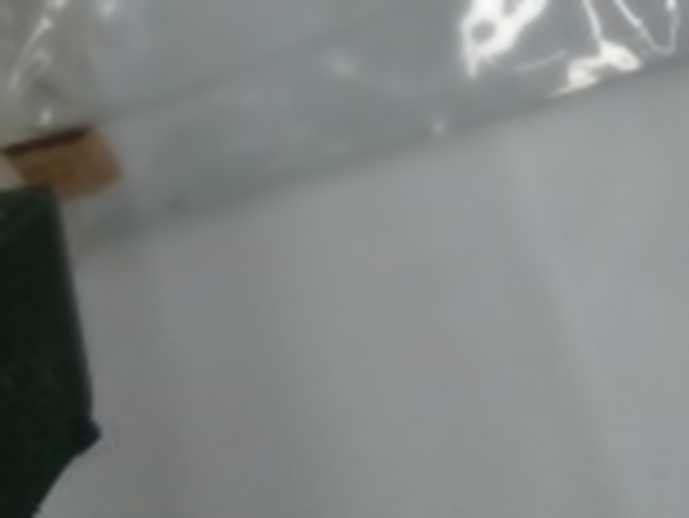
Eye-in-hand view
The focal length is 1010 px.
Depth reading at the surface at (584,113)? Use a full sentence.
The image puts the surface at (584,113) at a depth of 24.8 cm.

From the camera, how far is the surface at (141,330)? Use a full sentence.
Looking through the camera, the surface at (141,330) is about 25.4 cm away.

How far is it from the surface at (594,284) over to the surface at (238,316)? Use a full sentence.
Measured in 3D, the distance from the surface at (594,284) to the surface at (238,316) is 8.7 cm.

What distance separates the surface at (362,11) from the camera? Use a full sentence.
The surface at (362,11) lies at roughly 25.7 cm from the camera.

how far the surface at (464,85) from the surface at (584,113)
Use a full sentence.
The distance of the surface at (464,85) from the surface at (584,113) is about 3.1 cm.

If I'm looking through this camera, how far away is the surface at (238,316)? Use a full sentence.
The distance from the camera to the surface at (238,316) is 25.2 cm.

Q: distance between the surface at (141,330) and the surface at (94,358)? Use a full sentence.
In the real scene, the surface at (141,330) and the surface at (94,358) are separated by 1.3 cm, point to point.

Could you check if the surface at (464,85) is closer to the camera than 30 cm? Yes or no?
Yes

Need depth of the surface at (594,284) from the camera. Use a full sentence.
By my estimate, the surface at (594,284) is 24.2 cm from the camera.

